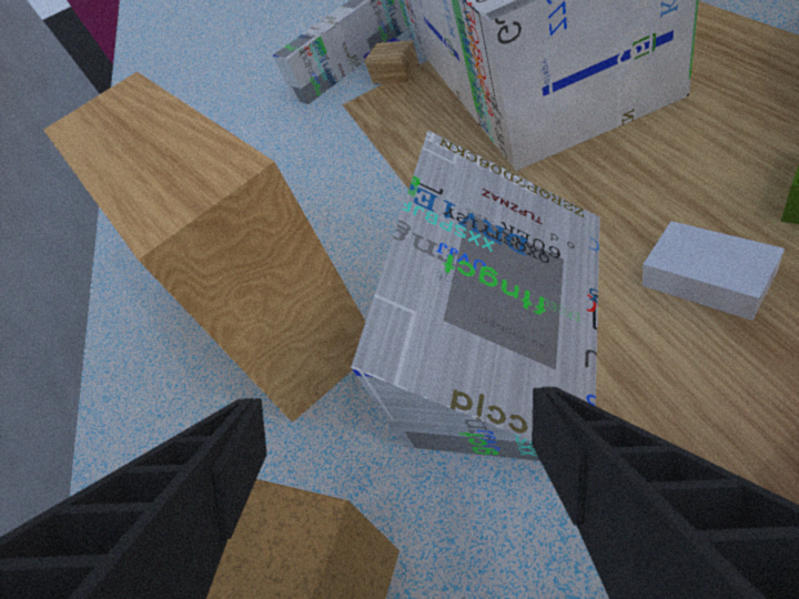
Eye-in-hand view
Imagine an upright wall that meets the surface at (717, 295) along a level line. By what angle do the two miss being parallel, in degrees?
0
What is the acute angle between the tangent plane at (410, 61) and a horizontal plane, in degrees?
90
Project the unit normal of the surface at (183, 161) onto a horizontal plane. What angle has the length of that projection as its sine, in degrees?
0
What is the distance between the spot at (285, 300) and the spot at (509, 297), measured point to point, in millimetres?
98
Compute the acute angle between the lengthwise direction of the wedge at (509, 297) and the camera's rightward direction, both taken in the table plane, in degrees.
76
